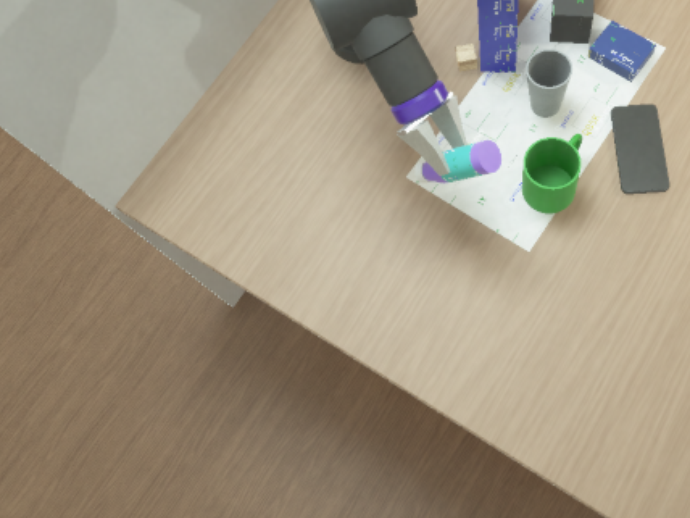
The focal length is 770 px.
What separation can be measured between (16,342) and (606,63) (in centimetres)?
151.1

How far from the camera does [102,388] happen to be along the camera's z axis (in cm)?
188.4

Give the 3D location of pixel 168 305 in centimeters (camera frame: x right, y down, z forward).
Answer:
(-41.7, 10.7, 191.8)

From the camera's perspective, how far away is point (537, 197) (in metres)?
1.12

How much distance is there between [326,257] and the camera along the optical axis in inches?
47.55

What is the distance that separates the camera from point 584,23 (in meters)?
1.19

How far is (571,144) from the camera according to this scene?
3.564 ft

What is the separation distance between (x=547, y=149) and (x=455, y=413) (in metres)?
0.41

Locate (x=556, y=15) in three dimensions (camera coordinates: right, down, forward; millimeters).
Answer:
(336, -387, 1179)

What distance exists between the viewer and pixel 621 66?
1.18 meters

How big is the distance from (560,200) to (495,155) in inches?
7.91

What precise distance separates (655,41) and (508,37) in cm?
26.9

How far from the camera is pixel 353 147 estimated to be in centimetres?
125.8

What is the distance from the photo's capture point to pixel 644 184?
3.729ft

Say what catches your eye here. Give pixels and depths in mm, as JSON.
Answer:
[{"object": "mug", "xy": [552, 170], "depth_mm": 1176}, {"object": "box", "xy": [621, 50], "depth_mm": 1192}]
